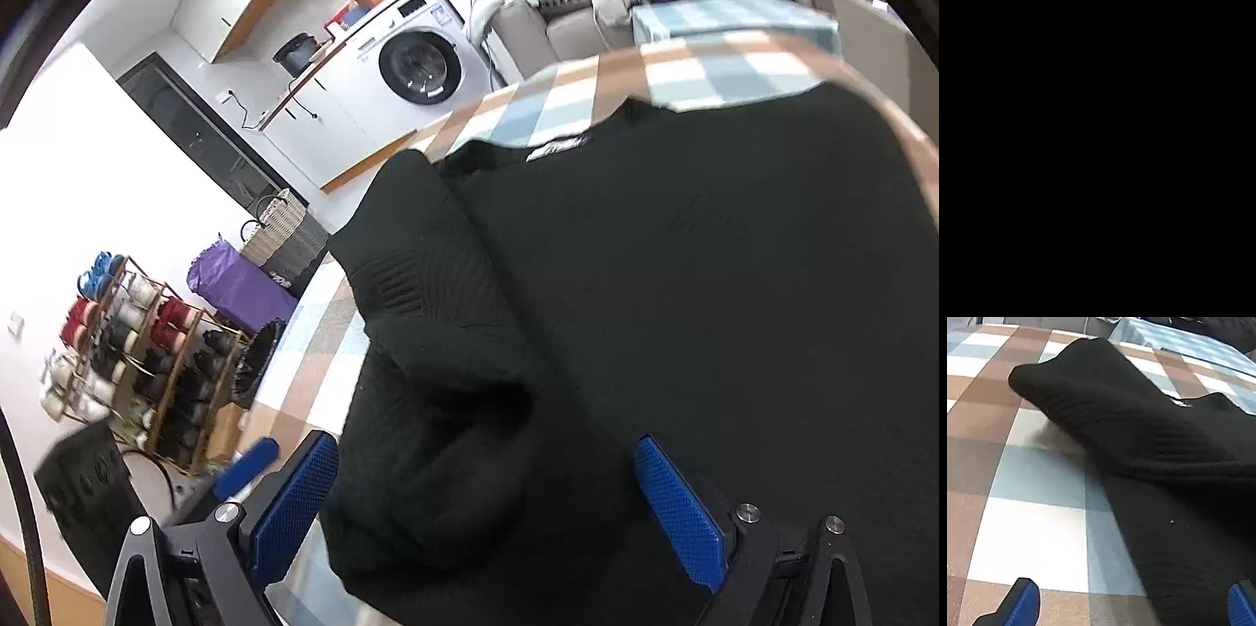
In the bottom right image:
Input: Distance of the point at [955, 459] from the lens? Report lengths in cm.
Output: 25.7 cm
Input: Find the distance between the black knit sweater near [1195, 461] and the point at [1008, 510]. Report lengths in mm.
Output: 138 mm
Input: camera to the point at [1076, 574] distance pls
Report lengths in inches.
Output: 7.7 in
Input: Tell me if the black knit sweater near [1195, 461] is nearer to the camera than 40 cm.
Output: Yes
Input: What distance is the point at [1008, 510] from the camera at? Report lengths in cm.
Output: 22.5 cm
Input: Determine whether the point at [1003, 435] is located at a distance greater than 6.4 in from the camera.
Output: Yes
